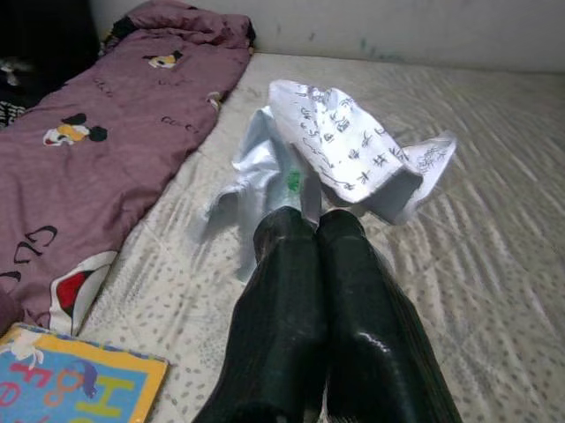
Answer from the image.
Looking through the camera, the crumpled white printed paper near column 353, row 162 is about 110 millimeters away.
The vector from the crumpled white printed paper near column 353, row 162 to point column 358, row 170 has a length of 4 millimeters.
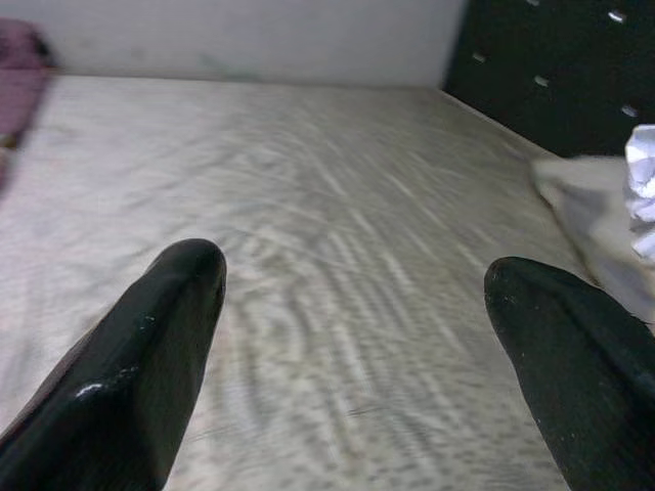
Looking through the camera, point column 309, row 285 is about 572 millimeters away.
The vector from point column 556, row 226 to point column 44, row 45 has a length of 1259 millimeters.
